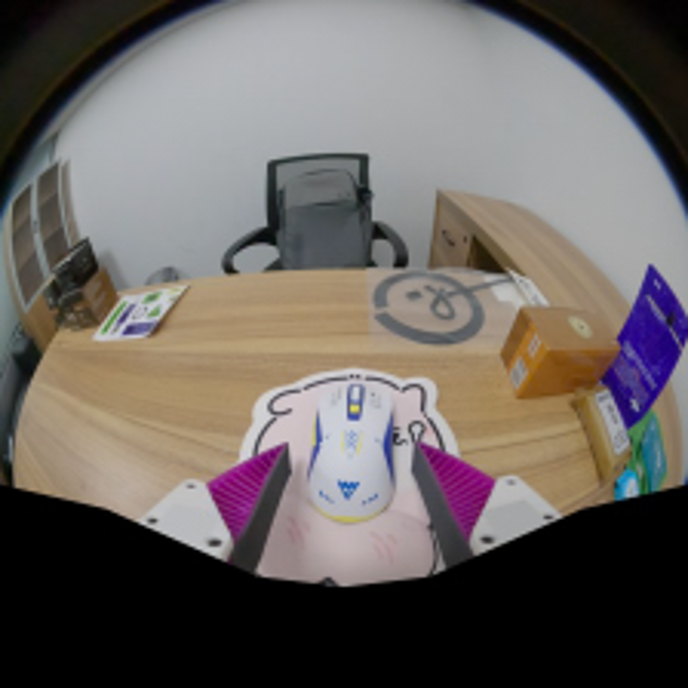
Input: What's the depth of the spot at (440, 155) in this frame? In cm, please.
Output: Its depth is about 111.0 cm.
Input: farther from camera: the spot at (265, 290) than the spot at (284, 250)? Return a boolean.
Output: false
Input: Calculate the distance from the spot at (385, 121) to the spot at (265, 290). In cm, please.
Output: Roughly 126.1 cm.
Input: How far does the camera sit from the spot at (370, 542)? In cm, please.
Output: The spot at (370, 542) sits about 14.8 cm away.
